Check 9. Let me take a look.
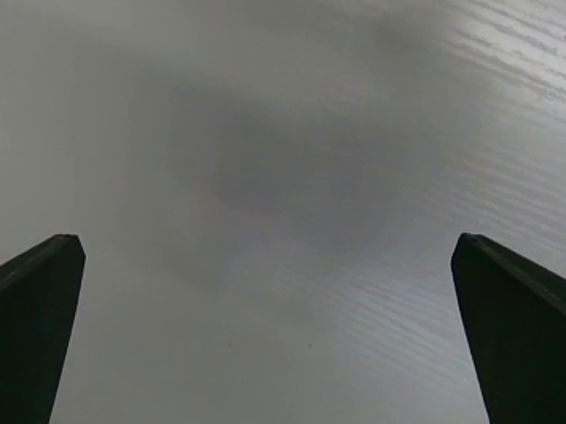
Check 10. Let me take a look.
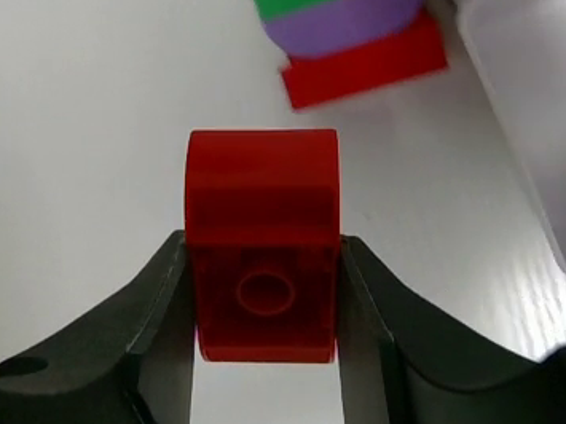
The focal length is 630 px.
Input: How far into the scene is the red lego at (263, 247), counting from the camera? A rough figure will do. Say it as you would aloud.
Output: thirteen centimetres
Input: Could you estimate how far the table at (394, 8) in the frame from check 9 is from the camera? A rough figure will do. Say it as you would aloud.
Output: twenty-three centimetres
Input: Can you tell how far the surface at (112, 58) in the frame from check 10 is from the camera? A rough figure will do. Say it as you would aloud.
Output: thirty centimetres
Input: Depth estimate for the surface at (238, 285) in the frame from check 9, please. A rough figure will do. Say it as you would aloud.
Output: twenty-eight centimetres
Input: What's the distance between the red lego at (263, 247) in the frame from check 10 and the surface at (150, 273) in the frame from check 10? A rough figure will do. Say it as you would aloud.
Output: two centimetres
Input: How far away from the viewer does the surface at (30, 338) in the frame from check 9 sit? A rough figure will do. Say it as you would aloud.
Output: twelve centimetres
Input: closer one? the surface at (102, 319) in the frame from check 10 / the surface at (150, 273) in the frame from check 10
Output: the surface at (102, 319) in the frame from check 10
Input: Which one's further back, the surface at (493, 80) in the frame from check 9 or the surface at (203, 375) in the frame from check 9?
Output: the surface at (203, 375) in the frame from check 9
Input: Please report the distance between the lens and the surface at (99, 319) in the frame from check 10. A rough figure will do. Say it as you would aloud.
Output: nine centimetres
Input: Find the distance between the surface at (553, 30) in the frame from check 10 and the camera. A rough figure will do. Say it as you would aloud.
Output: twenty-four centimetres
